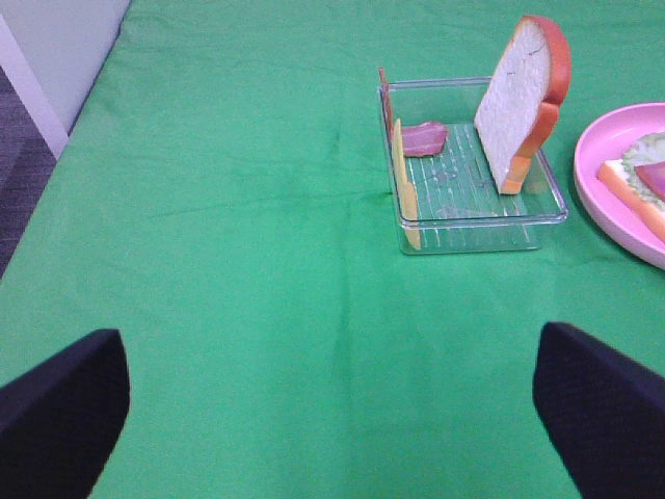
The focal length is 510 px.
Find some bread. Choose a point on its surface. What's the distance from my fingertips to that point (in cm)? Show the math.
Where the fingertips would meet: pixel (330, 361), depth: about 12.1 cm
Bread: pixel (517, 109), depth: about 44.6 cm
Ahead = object depth - fingertip depth = 44.6 - 12.1 = 32.5 cm
Right of the fingertips: about 16.2 cm
Down from the fingertips: about -13.3 cm
Total distance = sqrt(ahead^2 + right^2 + down^2) = sqrt(32.5^2 + 16.2^2 + (-13.3)^2) = 38.7 cm
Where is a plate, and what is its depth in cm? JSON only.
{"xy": [617, 129], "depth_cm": 51.0}
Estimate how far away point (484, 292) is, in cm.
41.4
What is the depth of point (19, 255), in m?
0.451
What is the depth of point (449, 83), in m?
0.525
